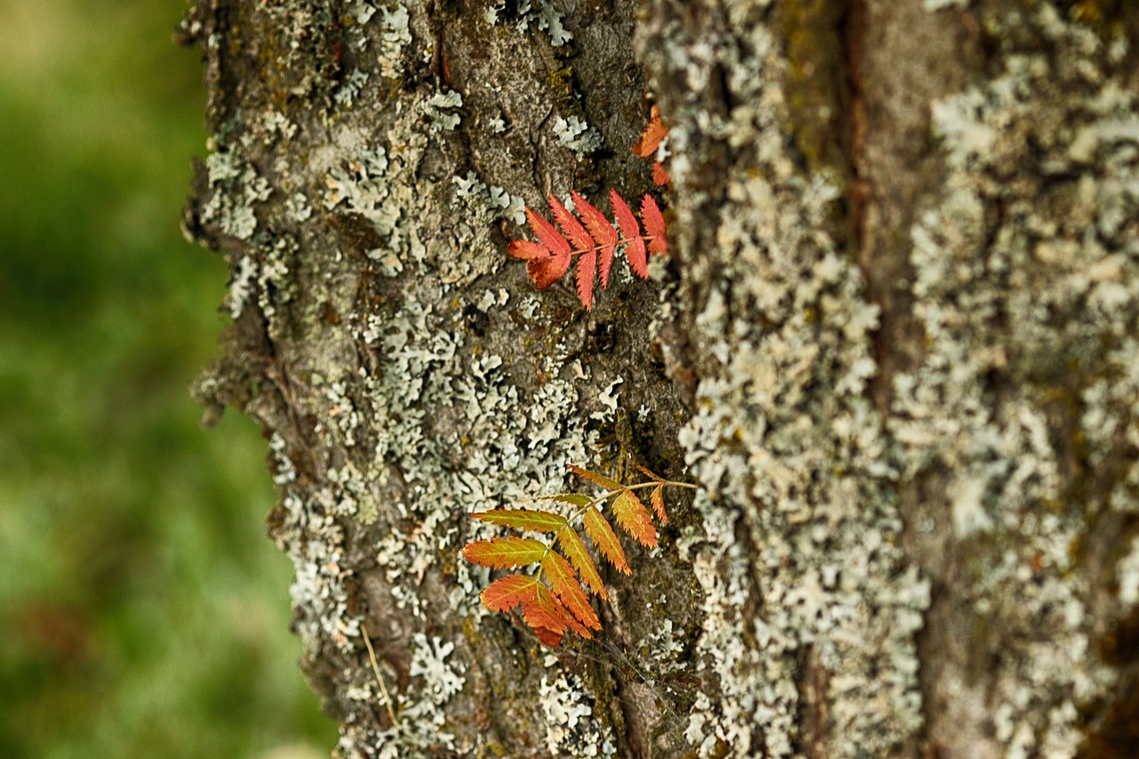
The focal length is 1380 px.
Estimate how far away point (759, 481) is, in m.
0.459
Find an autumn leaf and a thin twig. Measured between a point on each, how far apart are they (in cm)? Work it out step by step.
Autumn leaf: at (589, 242), depth ~ 52.3 cm
Thin twig: at (379, 676), depth ~ 62.0 cm
Difference across the image ~ 20.7 cm
Depth difference = 62.0 - 52.3 = 9.7 cm
Straight-line distance = sqrt(difference across the image**2 + depth difference**2) = sqrt(20.7**2 + 9.7**2) = 22.9 cm
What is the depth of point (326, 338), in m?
0.596
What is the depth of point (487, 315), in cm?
56.7
